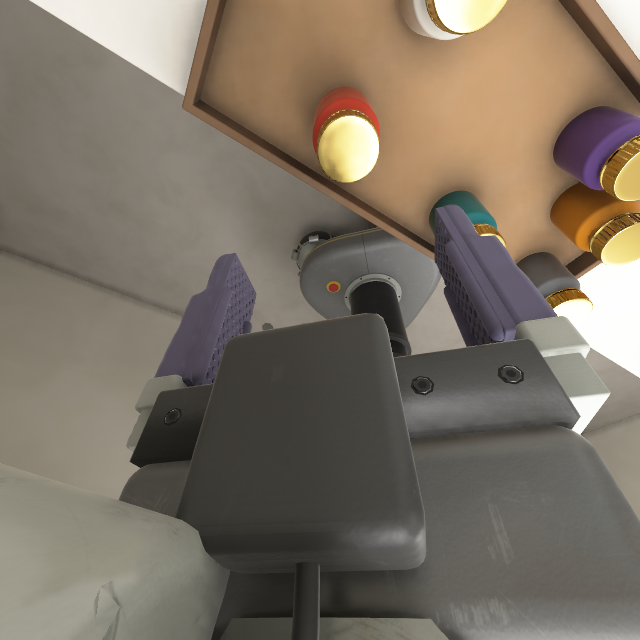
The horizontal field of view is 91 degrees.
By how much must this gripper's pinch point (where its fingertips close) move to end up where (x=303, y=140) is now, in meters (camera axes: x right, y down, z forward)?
(-0.024, -0.146, 0.153)

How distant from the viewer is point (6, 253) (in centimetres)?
126.8

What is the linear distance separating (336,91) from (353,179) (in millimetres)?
83

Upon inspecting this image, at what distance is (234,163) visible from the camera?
1.027 m

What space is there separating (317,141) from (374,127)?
0.141ft

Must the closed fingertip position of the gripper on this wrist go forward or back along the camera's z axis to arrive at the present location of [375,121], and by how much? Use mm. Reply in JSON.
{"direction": "forward", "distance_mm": 91}

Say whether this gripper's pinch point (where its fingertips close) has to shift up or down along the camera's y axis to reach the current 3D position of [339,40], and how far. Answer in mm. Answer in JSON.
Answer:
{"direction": "up", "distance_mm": 198}

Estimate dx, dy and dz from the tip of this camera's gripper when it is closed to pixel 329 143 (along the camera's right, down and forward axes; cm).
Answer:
(-0.1, -9.9, 7.6)

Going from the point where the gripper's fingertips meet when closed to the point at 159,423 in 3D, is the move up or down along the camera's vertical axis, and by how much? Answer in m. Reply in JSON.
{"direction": "down", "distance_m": 0.058}

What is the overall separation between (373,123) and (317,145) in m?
0.051

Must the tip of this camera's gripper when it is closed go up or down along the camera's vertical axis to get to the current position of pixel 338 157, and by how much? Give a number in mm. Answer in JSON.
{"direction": "up", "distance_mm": 92}

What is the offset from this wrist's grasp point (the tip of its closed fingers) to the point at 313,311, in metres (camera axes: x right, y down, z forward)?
(-0.039, -0.009, 1.344)

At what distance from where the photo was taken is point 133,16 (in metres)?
0.251

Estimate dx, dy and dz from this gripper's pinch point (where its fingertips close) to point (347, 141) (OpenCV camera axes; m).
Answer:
(0.012, -0.100, 0.075)

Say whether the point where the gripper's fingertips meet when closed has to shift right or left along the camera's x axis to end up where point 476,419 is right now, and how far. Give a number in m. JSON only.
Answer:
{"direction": "right", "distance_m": 0.022}

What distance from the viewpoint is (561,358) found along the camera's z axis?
0.075m

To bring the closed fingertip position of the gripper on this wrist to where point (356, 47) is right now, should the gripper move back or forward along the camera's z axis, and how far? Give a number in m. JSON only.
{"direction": "forward", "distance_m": 0.104}

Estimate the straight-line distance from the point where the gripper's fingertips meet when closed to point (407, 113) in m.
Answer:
0.224

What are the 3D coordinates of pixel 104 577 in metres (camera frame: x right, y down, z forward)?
(-0.017, 0.020, 0.024)

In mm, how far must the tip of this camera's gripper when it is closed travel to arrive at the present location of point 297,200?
1041
